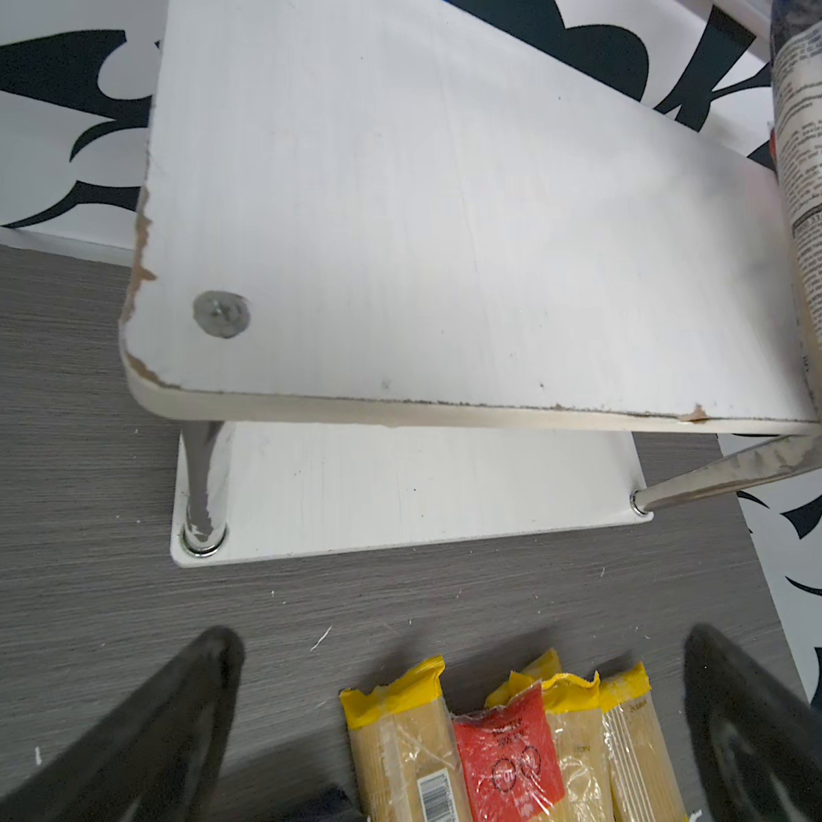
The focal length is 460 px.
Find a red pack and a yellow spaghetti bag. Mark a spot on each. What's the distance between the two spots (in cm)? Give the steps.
Red pack: at (505, 740), depth ≈ 38.2 cm
Yellow spaghetti bag: at (400, 726), depth ≈ 36.7 cm
Offset in the image plane ≈ 8.8 cm
Depth offset = 38.2 - 36.7 = 1.5 cm
Total distance = √(offset in the image plane² + depth offset²) = √(8.8² + 1.5²) = 8.9 cm
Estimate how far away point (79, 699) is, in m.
0.319
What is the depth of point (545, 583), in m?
0.529
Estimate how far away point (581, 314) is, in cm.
17.2
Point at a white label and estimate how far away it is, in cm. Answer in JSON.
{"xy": [436, 789], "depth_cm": 35.4}
